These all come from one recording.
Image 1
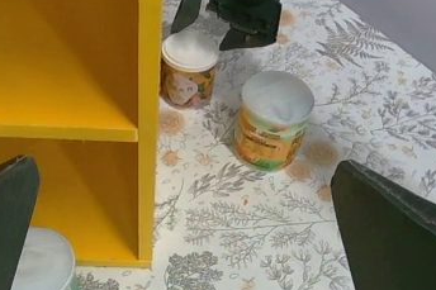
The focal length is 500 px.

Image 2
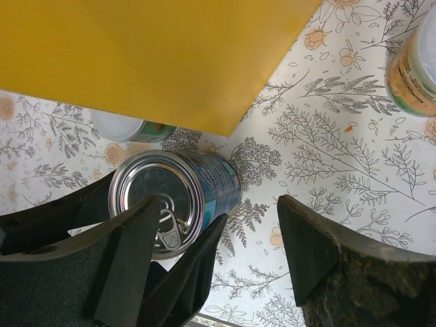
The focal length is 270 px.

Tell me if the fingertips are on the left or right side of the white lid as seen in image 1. Right.
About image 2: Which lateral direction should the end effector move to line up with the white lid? Left.
